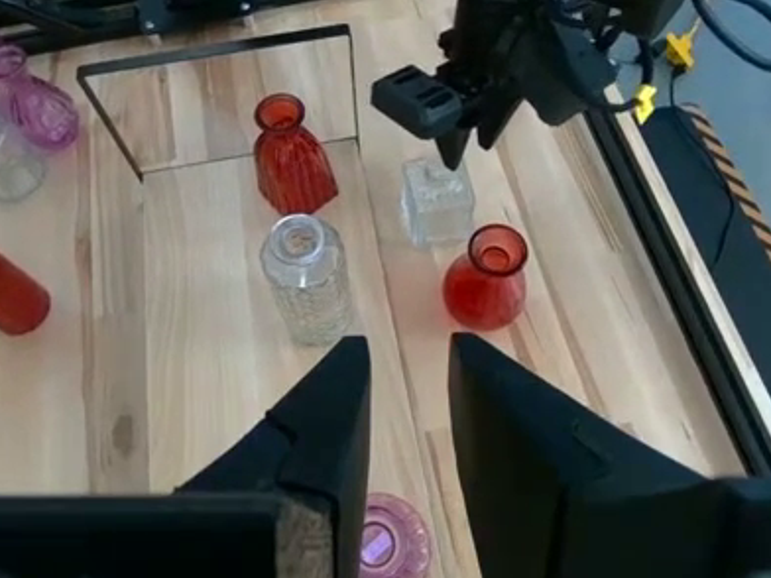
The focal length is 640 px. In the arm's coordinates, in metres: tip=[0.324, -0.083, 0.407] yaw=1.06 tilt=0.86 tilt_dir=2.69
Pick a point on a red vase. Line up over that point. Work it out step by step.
Red vase: pixel (482, 288)
Where the gripper would land: (401, 538)
Offset right in the picture ≈ 0.068 m
Offset up in the picture ≈ 0.172 m
Picture right, in the arm's axes = (cos(yaw), sin(yaw)) = (cos(1.06), sin(1.06)) = (0.489, 0.872)
Picture up, in the arm's axes = (-sin(yaw), cos(yaw)) = (-0.872, 0.489)
Move = offset right × picture right + offset up × picture up = 0.068 × (0.489, 0.872) + 0.172 × (-0.872, 0.489) = (-0.117, 0.143) m
New position = tip + move = (0.324, -0.083) + (-0.117, 0.143) = (0.207, 0.060) m
Distance to move = √((-0.117)² + 0.143²) = 0.185 m
Lined up to begin with (within 0.02 m)? 0.185 ≥ 0.02, so no
